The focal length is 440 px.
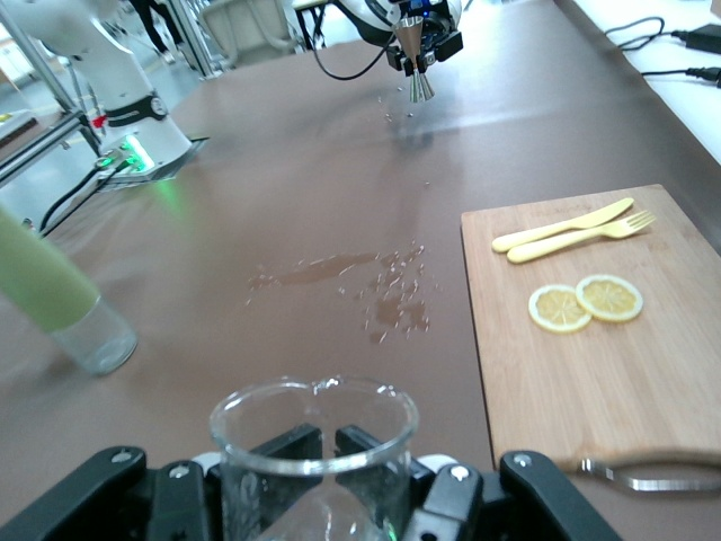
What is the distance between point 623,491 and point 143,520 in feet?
1.111

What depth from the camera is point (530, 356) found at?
1.285 feet

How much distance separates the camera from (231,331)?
0.540 m

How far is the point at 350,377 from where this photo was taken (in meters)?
0.445

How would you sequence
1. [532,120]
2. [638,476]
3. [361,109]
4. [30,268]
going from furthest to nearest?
[361,109], [532,120], [30,268], [638,476]

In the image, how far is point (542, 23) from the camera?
108.9cm

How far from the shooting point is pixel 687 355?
0.356 m

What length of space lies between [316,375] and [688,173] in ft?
1.714

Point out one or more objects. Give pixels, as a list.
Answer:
- clear glass beaker [313,445]

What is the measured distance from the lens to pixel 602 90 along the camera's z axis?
29.82 inches

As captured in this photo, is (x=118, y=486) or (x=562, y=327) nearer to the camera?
(x=118, y=486)

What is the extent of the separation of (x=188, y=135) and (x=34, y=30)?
39.3 centimetres

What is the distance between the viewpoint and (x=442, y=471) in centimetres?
10.8

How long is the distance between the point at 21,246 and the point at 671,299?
25.05 inches

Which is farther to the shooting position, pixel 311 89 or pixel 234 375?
pixel 311 89

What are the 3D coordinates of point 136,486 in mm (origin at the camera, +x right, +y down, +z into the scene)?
(-53, 50, 102)

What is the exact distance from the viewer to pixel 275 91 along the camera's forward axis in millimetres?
1218

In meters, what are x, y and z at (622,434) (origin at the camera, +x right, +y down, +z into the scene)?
(0.194, 0.122, 0.324)
